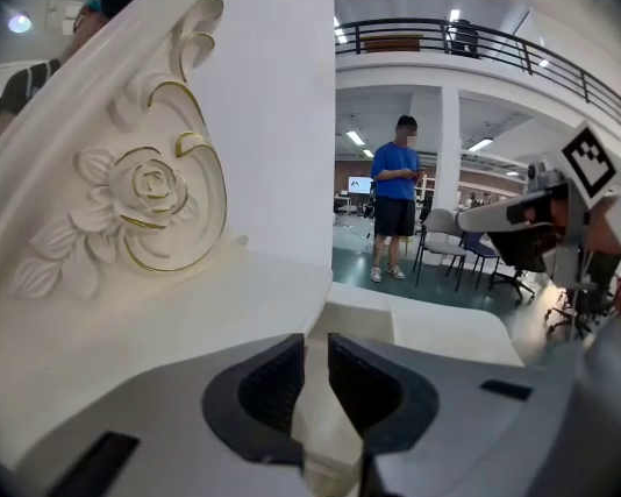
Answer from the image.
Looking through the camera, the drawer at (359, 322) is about 18 centimeters away.
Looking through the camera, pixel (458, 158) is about 148 centimeters away.
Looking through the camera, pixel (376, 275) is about 192 centimeters away.
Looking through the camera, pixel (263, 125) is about 27 centimeters away.
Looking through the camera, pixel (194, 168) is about 15 centimeters away.
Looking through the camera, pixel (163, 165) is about 11 centimeters away.
